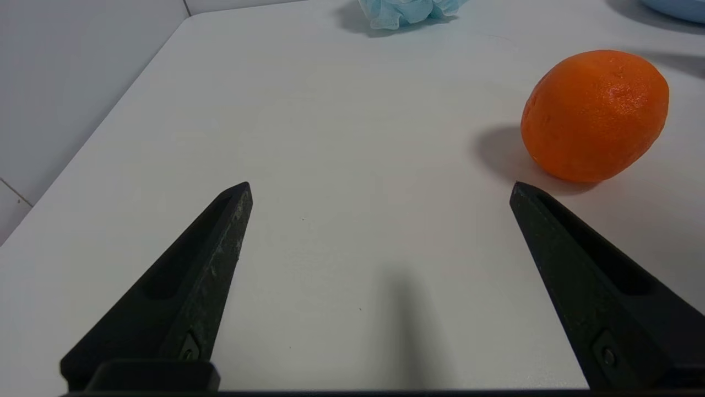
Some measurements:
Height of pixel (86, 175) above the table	0.0 in
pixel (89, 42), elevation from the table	2.1 in
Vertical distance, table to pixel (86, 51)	2.0 in
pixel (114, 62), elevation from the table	1.0 in
